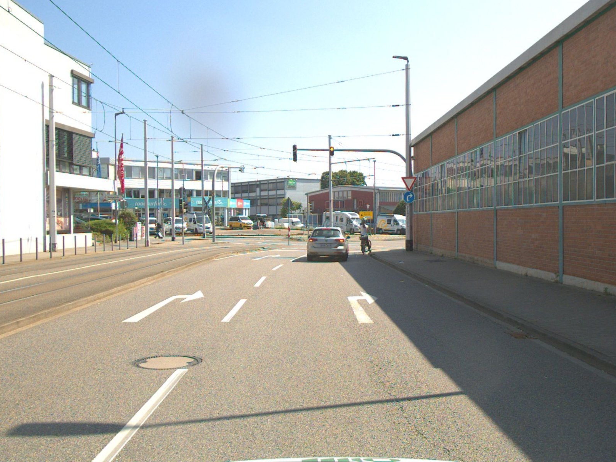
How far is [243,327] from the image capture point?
9.60 meters

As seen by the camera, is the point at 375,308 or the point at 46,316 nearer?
the point at 46,316

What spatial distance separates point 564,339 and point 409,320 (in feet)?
9.36

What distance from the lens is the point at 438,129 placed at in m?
27.3

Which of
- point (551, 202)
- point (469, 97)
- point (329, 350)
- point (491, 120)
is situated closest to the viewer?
point (329, 350)

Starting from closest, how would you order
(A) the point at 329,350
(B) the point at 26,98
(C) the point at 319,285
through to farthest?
(A) the point at 329,350 < (C) the point at 319,285 < (B) the point at 26,98

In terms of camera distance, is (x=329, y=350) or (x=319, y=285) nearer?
(x=329, y=350)

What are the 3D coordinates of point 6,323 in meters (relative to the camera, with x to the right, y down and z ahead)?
(-4.41, 1.28, 9.17)

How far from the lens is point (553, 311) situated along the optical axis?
33.6ft

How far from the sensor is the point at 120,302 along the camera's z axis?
501 inches

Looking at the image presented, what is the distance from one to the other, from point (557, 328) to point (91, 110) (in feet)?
127

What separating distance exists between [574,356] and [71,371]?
5.80 metres

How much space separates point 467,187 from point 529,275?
6.67 meters

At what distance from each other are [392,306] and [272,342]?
4.27m

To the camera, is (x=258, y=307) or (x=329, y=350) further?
(x=258, y=307)

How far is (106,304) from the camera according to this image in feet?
40.5

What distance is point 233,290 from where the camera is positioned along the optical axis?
14928mm

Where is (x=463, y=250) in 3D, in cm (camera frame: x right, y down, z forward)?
(583, 68, 2328)

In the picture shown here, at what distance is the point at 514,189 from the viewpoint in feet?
56.8

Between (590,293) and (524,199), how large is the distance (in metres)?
4.96

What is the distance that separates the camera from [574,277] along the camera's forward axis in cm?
1343

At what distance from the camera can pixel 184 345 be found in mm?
8033

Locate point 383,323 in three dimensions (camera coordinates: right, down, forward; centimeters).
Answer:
(121, 142, 993)
